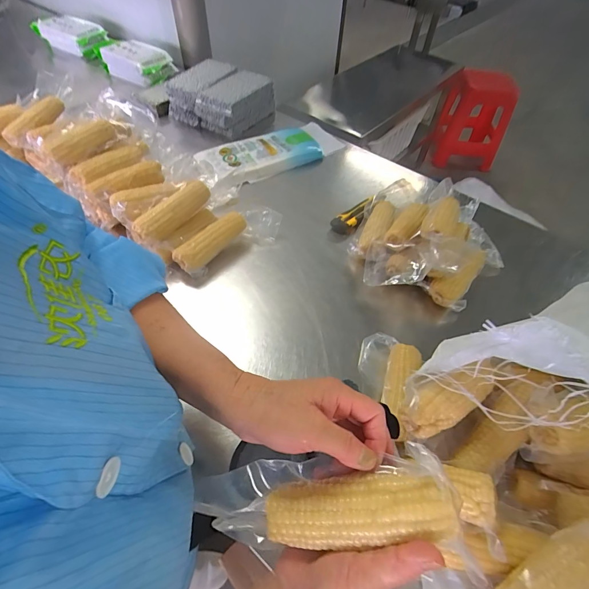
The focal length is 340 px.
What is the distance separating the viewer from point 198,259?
0.586 meters

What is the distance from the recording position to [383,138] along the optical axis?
1544 millimetres

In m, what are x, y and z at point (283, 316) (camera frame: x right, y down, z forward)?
(-0.018, 0.037, 0.575)

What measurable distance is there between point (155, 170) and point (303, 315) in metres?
0.417

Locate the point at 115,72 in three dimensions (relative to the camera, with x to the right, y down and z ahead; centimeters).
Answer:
(-56.6, -70.2, 108.2)

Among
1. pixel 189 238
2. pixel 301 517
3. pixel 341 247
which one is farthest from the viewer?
pixel 341 247

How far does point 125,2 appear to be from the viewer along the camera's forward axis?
1.162 m

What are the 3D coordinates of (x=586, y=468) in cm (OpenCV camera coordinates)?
(32.9, 19.6, 38.5)

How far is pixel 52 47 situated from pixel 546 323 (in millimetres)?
1721

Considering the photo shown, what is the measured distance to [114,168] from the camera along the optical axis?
0.673 m

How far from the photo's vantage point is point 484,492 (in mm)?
348

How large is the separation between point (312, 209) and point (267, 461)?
56.3 centimetres

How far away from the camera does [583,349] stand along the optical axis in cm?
25.8

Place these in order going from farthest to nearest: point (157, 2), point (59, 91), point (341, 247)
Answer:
point (157, 2), point (59, 91), point (341, 247)

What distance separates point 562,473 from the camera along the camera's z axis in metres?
0.390

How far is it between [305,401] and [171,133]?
0.974 metres

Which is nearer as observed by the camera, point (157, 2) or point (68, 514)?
point (68, 514)

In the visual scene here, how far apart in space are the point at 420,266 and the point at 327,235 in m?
0.201

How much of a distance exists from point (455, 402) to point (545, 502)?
147 mm

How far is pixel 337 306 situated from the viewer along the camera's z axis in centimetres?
58.5

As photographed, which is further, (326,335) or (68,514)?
(326,335)

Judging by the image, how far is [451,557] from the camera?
35.4cm

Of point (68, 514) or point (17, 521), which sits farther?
point (68, 514)
